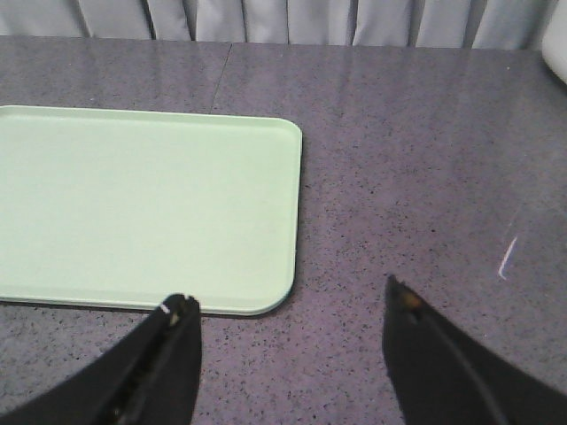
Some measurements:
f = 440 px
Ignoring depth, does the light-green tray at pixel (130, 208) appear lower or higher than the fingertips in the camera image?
higher
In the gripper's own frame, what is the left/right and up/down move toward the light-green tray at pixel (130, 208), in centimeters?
left by 14.5, then down by 7.7
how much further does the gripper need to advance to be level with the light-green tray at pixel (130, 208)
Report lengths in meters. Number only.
0.280
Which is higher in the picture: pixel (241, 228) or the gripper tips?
pixel (241, 228)
